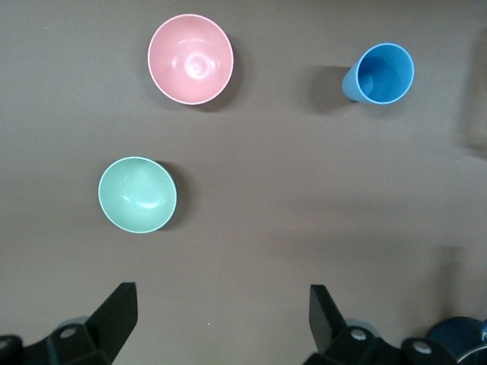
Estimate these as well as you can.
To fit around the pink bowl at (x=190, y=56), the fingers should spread 13.4 cm.
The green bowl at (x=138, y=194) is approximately 13.1 cm in width.
